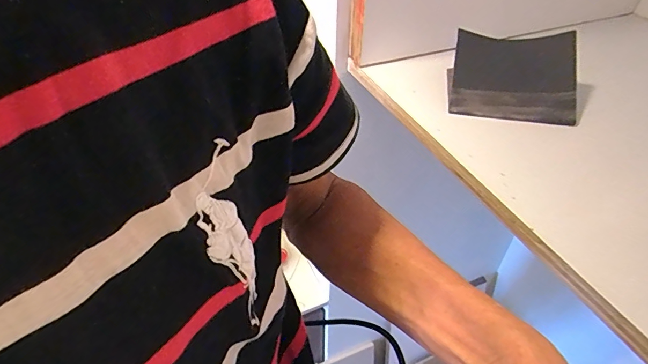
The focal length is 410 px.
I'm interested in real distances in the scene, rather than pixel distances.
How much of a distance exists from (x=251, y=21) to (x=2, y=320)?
5.87 inches

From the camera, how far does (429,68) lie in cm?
55.0

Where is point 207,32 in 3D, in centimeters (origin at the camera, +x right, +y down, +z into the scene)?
(-4.9, -6.3, 17.6)

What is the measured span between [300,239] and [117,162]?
216 millimetres

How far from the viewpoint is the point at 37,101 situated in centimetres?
12.1

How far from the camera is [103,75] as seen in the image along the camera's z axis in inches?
5.32

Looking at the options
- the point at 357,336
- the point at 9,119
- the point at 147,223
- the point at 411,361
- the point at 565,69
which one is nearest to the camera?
the point at 9,119

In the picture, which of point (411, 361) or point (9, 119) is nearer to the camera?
point (9, 119)

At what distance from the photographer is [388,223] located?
310mm

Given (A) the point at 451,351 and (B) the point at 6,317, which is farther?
(A) the point at 451,351

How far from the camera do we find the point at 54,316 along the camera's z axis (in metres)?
0.138

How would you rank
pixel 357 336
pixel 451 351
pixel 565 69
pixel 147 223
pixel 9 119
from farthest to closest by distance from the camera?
pixel 357 336 > pixel 565 69 > pixel 451 351 > pixel 147 223 > pixel 9 119

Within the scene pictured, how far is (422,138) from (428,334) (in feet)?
0.833

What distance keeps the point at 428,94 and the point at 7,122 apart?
44.3 cm

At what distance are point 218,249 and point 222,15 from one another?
102 millimetres

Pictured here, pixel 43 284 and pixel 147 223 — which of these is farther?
pixel 147 223

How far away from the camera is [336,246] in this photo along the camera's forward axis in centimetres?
32.1

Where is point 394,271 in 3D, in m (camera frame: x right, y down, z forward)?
(0.048, 0.062, 0.282)

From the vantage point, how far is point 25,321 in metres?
0.133

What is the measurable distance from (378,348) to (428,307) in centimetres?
112.2

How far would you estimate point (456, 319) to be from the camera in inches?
9.29

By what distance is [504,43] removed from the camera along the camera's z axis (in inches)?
20.24

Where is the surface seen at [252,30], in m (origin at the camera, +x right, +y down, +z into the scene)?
(-0.033, -0.071, 0.195)
